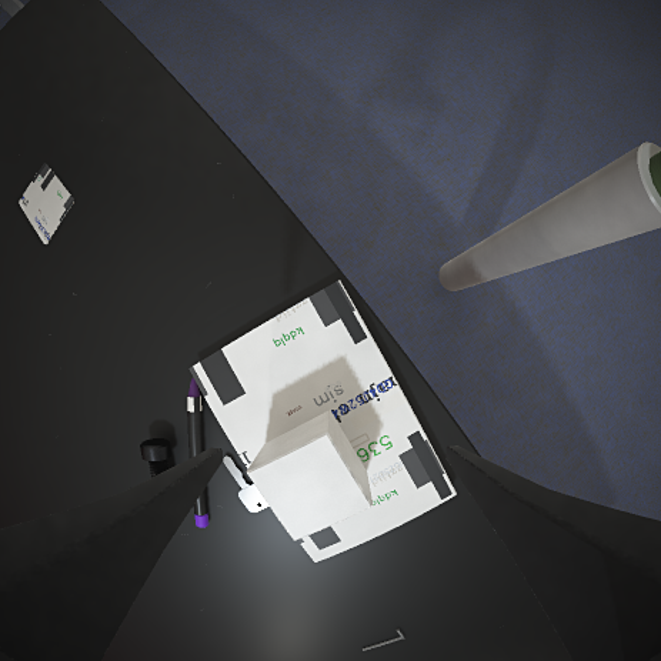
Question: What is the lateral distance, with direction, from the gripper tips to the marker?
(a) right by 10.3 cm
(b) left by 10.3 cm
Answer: (b)

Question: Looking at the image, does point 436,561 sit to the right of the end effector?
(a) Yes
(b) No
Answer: (a)

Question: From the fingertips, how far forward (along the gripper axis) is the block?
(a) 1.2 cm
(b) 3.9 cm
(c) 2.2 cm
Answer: (b)

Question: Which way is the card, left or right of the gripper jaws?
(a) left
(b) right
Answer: (a)

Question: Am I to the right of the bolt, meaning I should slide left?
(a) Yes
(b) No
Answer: (a)

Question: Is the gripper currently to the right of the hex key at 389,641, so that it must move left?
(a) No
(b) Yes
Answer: (a)

